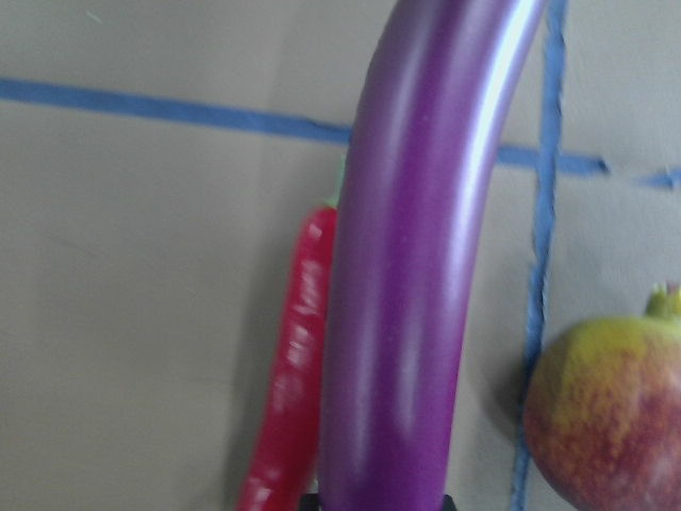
Estimate the distance between the camera and pixel (419, 284). Measure in millimetres. A rough figure will do.
115 millimetres

Estimate the distance between the camera and pixel (437, 197). Measure in millimetres. A rough figure will do.
113 millimetres

Estimate the distance between the camera and pixel (512, 330). Measure in millimetres. A rough figure will do.
235 millimetres

Estimate the distance between the camera and pixel (239, 194). Measure in millimetres. A rough figure will do.
232 millimetres

Estimate the distance between the camera and pixel (44, 40). Measure in millimetres. A rough figure will do.
228 millimetres

Estimate the distance between the camera and pixel (137, 431). Measure in millimetres. A rough figure will do.
229 millimetres

How far does pixel (94, 414) lie from the point of view of this shot (millimetres)? A rough figure will do.
229 millimetres

How far off is pixel (94, 414) from pixel (437, 197) (millimetres)? A rough figure will do.
199 millimetres

